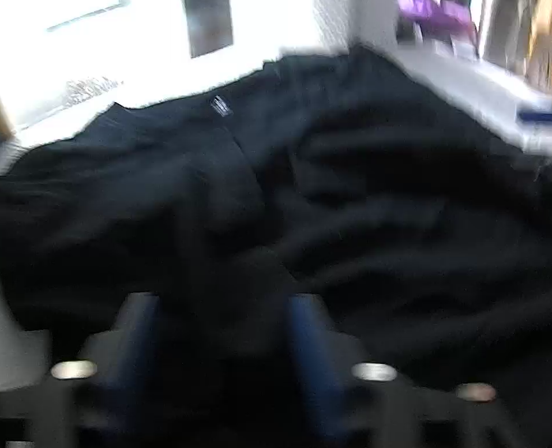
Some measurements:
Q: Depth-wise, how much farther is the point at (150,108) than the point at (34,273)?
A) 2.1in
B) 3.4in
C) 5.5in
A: C
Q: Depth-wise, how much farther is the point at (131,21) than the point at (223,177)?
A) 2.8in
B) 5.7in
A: B
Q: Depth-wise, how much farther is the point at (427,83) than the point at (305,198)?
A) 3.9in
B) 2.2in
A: A
